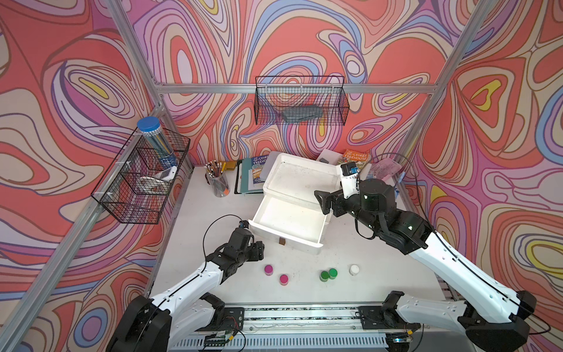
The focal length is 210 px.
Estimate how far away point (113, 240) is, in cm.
71.1
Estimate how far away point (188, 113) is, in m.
1.011
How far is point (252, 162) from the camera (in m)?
1.175
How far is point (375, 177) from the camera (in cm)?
112.6
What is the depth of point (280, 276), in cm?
82.0
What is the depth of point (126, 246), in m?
0.770
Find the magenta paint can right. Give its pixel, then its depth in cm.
(283, 279), 80.9 cm
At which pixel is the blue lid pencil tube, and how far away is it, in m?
(150, 126), 0.702 m
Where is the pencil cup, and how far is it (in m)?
(214, 169), 1.003 m
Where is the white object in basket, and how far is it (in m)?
(165, 175), 0.741 m
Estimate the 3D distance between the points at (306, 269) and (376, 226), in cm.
45.2
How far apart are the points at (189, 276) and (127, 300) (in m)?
0.436
